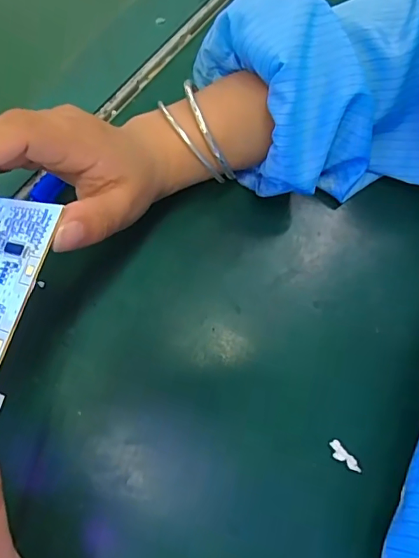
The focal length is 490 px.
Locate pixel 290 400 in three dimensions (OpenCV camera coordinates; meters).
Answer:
(0.044, 0.067, 0.282)

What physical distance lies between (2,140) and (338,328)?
209 millimetres

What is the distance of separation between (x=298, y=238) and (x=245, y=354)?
0.08 metres

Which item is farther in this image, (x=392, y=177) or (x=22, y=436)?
(x=392, y=177)

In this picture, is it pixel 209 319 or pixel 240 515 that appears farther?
pixel 209 319

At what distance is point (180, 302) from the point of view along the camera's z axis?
0.959 ft

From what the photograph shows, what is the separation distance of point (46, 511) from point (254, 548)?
0.11 m

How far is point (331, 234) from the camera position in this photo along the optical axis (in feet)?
1.03

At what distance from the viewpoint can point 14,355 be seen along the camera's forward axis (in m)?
0.27

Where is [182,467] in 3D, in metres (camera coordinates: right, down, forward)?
(-0.016, 0.101, 0.269)

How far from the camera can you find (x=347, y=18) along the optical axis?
0.28 meters

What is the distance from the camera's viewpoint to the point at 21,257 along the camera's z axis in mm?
185

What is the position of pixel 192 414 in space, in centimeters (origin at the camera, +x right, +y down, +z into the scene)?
(-1.1, 7.5, 27.7)

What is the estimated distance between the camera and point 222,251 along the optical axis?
304mm

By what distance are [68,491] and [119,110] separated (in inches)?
9.40

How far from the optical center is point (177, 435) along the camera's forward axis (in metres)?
0.27

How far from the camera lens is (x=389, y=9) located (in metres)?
0.28

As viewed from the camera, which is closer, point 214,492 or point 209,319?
point 214,492

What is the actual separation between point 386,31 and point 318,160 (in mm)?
80

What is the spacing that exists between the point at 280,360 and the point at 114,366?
0.10m

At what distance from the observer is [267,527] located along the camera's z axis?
0.856 ft
